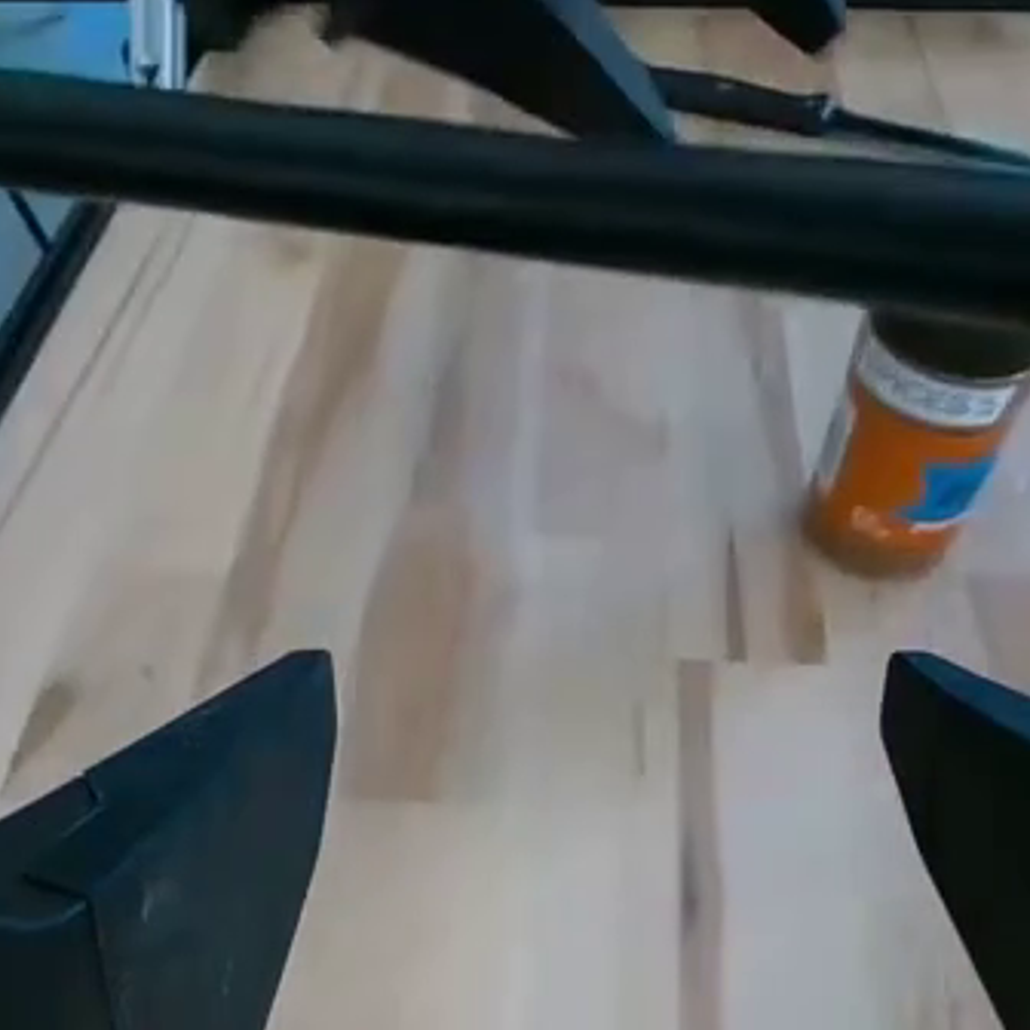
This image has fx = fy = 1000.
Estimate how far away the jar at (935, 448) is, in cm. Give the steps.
Physical size ~ 4.2 cm
Edge pixels: (834, 417), (992, 466)
Size in the image = sqrt((992 - 834)**2 + (466 - 417)**2) = 165 px
Depth = focal length * physical size / size in the image = 1000 * 4.2 / 165 = 25.5 cm
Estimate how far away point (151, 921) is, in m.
0.065
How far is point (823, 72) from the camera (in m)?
0.478
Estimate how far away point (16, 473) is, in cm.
33.3
